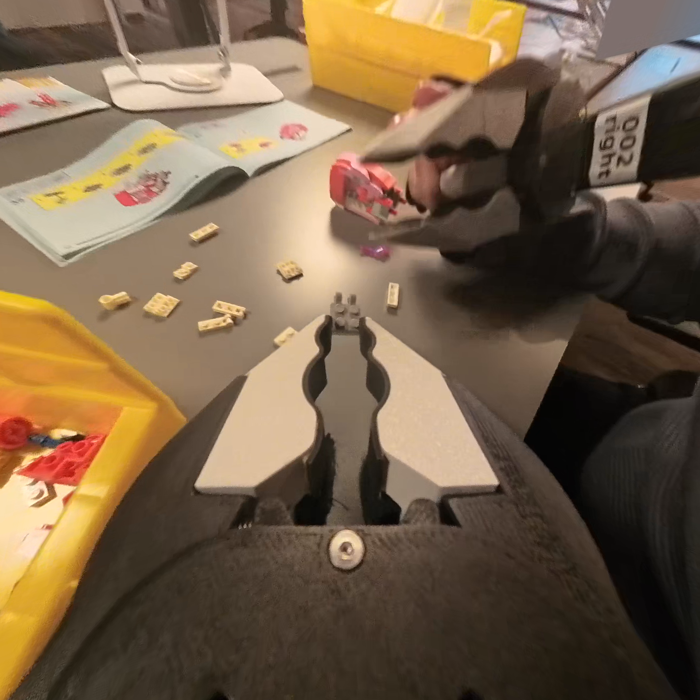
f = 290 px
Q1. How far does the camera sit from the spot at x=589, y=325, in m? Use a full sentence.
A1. In camera coordinates, the spot at x=589, y=325 has a depth of 1.209 m.

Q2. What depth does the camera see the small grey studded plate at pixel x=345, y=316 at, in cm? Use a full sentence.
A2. From where the picture was taken, the small grey studded plate at pixel x=345, y=316 is about 15.2 cm away.

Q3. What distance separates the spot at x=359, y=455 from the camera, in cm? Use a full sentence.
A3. The distance between the lens and the spot at x=359, y=455 is 17.2 cm.

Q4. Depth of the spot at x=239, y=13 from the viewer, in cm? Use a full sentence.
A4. The spot at x=239, y=13 appears at a camera distance of 299.0 cm.

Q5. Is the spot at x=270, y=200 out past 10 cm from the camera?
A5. Yes.

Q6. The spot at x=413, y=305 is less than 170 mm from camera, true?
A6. No.

